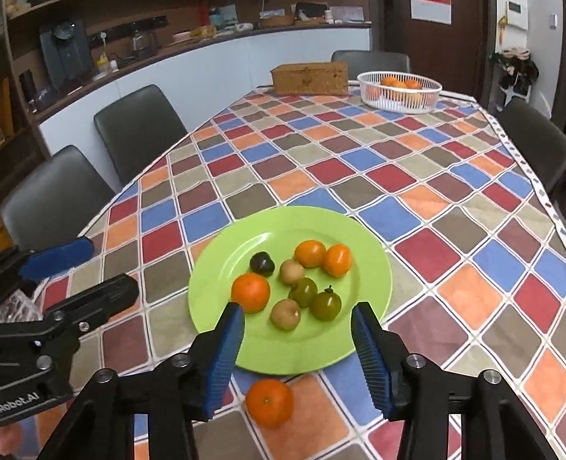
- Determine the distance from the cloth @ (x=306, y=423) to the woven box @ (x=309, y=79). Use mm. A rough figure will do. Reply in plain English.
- They're about 890 millimeters apart.
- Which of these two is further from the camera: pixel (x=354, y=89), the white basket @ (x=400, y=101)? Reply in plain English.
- Pixel (x=354, y=89) sits farther back.
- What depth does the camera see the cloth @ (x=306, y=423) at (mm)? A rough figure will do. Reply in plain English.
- Around 186 millimeters.
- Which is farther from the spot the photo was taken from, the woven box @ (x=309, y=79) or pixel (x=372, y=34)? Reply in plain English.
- Looks like pixel (x=372, y=34).
